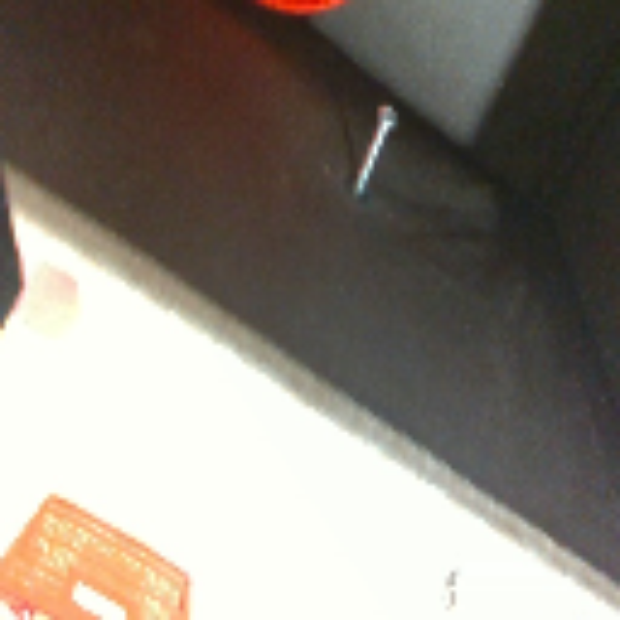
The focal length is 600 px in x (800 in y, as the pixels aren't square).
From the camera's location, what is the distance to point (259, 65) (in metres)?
0.240

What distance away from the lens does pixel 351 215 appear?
0.690 feet

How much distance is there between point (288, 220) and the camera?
0.188 m

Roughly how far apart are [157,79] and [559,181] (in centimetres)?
21.0

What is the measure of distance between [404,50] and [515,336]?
0.129 meters

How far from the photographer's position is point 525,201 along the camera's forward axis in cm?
30.9

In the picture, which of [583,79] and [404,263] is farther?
[583,79]

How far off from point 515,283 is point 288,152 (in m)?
0.104

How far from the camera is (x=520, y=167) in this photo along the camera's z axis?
30.8 cm

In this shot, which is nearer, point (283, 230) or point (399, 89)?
point (283, 230)

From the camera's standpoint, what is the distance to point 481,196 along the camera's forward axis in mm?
283

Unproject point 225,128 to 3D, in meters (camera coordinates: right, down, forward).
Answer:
(-0.029, -0.045, 0.200)

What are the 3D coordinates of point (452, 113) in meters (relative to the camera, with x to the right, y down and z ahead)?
(0.071, -0.073, 0.302)

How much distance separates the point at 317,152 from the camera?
8.81 inches

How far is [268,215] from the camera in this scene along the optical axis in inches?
7.24

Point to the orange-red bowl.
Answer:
[297,7]

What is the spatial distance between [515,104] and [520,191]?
34mm
